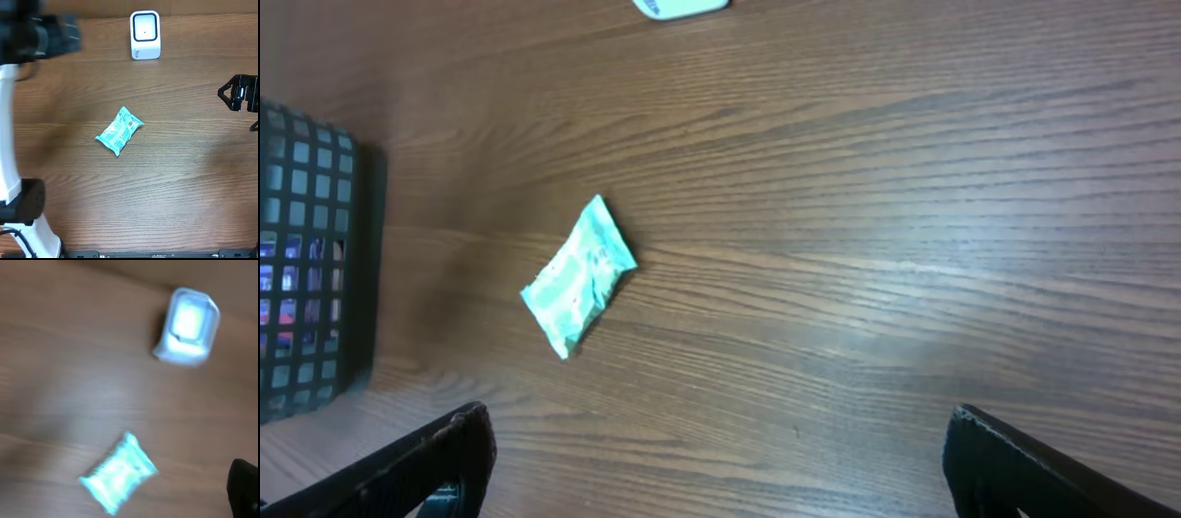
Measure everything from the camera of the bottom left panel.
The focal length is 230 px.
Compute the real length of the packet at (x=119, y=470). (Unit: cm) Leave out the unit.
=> 12.6
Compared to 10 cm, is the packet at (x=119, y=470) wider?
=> no
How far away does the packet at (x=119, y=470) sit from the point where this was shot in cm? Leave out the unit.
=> 43.6
